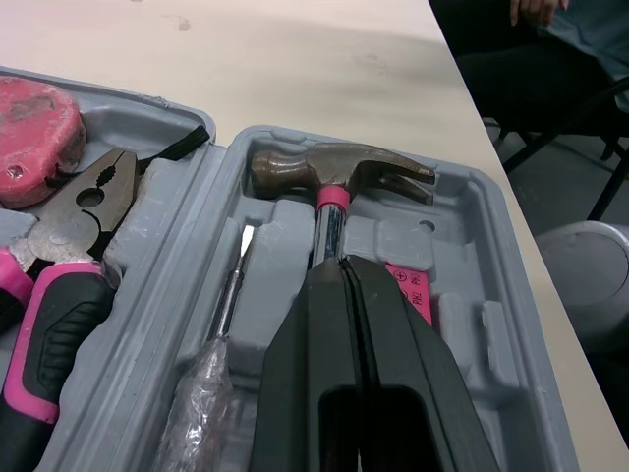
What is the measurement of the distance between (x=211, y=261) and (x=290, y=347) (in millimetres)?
74

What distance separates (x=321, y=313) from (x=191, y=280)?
67mm

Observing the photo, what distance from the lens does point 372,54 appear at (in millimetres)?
271

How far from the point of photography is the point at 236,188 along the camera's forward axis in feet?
0.50

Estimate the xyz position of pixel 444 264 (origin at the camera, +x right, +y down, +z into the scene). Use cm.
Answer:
(5.2, 1.2, 15.4)

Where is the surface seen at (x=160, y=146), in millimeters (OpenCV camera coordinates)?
(-69, -40, 171)

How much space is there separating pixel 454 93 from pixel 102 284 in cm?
23.5

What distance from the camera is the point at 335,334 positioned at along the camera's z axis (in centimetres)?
6.6

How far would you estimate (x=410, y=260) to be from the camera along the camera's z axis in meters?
0.14

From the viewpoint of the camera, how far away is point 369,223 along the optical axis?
0.15m

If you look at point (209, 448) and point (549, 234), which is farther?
point (549, 234)

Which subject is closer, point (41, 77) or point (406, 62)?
point (41, 77)

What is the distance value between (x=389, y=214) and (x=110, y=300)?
0.370 ft

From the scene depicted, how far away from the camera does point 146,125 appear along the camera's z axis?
0.17m

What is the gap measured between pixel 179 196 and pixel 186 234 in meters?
0.02

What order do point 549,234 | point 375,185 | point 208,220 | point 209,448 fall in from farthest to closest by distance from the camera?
point 549,234 → point 375,185 → point 208,220 → point 209,448

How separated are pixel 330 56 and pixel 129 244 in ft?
0.63

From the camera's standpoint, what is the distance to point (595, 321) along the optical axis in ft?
0.82

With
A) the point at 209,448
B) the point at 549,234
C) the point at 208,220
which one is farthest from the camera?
the point at 549,234

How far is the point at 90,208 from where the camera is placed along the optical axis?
0.13 m

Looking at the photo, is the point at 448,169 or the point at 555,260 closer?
the point at 448,169

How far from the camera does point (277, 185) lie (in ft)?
0.53

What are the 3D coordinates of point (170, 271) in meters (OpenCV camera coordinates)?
(-0.047, 0.012, 0.125)
